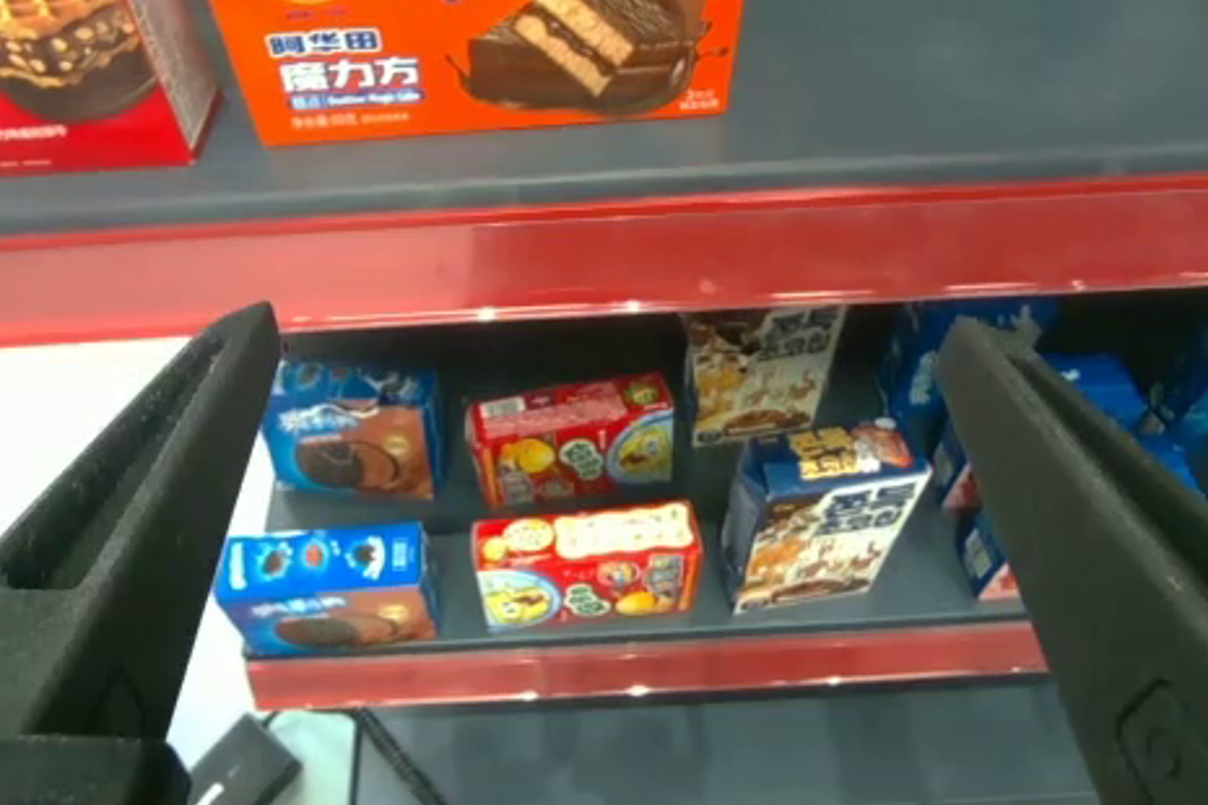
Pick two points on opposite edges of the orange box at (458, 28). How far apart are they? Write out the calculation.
Physical size ≈ 16.9 cm
Opposite edges: (222, 28), (739, 28)
Size in the image = 739 - 222 = 517 px
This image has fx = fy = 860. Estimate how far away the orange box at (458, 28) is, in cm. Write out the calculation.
Depth = focal length * physical size / size in the image = 860 * 16.9 / 517 = 28.1 cm
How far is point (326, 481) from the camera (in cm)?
61.5
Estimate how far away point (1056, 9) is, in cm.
36.6
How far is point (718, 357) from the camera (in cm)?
58.8
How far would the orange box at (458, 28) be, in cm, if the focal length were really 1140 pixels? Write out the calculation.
Depth = focal length * physical size / size in the image = 1140 * 16.9 / 517 = 37.3 cm
